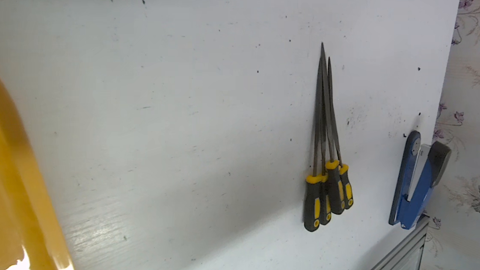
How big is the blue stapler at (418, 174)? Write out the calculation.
Actual span ≈ 14.0 cm
Endpoints: (402, 227), (428, 145)
Span in the image = √((428 − 402)² + (227 − 145)²) = 86 px
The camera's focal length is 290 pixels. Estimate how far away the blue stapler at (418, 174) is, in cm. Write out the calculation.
Depth = focal length × actual span ÷ span in the image = 290 × 14.0 ÷ 86 = 47.2 cm
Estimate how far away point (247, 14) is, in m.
0.22
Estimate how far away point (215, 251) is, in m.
0.26
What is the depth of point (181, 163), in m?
0.21
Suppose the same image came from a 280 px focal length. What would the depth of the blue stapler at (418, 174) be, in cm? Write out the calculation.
Depth = focal length × actual span ÷ span in the image = 280 × 14.0 ÷ 86 = 45.6 cm
